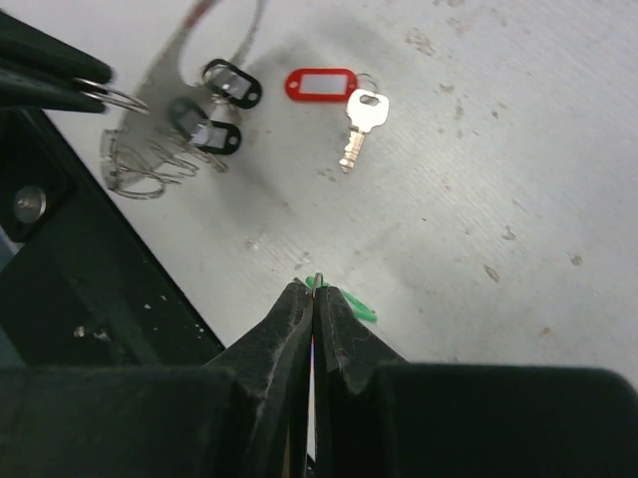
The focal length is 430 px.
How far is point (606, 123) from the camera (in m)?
0.237
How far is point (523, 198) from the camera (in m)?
0.245
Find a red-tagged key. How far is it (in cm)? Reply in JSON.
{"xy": [319, 85], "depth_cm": 28.1}
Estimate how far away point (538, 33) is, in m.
0.249
